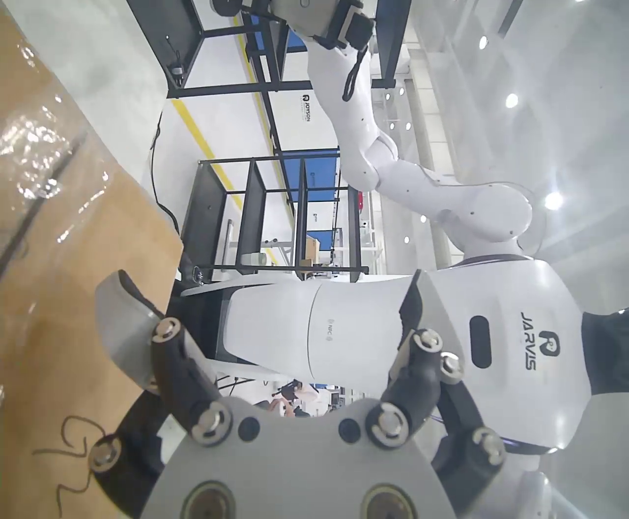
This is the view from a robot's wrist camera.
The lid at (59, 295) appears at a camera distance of 10 centimeters.
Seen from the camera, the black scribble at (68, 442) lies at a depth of 10 centimeters.
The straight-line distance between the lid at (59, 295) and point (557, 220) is 418 centimeters.
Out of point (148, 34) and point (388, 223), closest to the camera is point (148, 34).
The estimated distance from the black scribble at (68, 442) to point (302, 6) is 35 centimeters.
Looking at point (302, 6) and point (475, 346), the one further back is point (475, 346).
